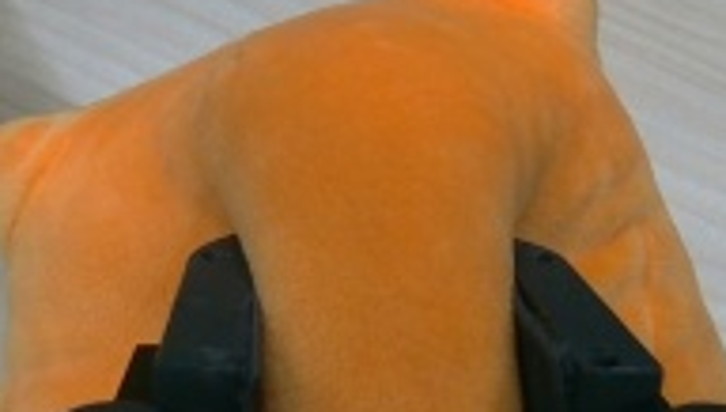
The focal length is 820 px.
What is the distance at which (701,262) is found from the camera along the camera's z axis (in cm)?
24.0

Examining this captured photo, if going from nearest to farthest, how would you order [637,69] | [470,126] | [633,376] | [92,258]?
[633,376] < [470,126] < [92,258] < [637,69]

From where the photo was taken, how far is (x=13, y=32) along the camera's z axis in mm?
251

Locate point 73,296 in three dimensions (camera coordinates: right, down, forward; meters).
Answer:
(-0.044, 0.014, 0.121)

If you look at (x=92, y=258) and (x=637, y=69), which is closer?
(x=92, y=258)

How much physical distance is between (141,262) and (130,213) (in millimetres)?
10

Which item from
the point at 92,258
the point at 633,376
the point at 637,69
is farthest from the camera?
the point at 637,69

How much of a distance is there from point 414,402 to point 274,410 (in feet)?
0.045

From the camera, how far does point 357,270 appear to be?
3.36 inches

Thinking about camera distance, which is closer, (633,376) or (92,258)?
(633,376)

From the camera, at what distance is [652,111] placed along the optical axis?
0.263 meters

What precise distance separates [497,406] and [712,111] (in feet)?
0.698

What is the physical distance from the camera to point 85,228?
0.419ft

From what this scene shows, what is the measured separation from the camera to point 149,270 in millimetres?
117

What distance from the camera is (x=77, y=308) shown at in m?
0.119

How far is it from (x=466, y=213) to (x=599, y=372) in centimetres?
2.4

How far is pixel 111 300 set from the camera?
4.60 inches

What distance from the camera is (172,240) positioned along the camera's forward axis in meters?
0.118

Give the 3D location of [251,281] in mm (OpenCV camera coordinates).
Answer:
(-12, 8, 89)

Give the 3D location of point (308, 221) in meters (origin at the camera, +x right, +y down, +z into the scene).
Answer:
(-0.006, 0.002, 0.088)

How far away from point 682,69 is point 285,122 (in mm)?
211

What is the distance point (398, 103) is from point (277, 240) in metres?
0.022
